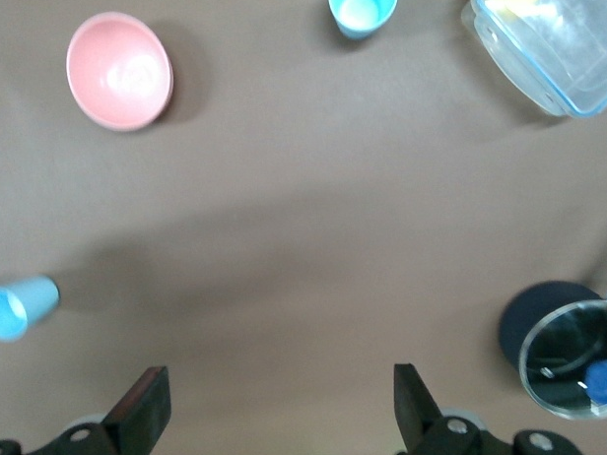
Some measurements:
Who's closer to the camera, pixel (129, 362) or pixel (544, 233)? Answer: pixel (544, 233)
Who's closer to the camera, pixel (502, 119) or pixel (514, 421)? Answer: pixel (502, 119)
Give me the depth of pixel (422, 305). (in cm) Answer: 57.2 cm
